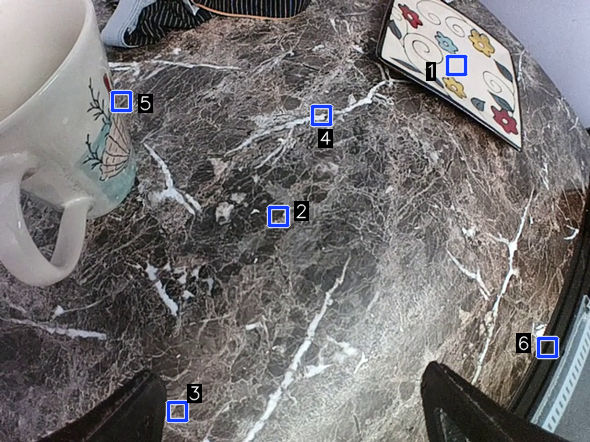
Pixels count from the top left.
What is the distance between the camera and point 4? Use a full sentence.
From the viewpoint of this photo, point 4 is 0.260 metres away.

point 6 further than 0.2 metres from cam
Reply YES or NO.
YES

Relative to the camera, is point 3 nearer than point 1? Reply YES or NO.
YES

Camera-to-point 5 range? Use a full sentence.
Measured from the camera, point 5 is 0.225 metres away.

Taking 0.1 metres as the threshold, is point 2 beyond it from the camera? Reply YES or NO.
YES

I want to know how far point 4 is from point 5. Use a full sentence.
A straight line from point 4 to point 5 would be 0.172 metres long.

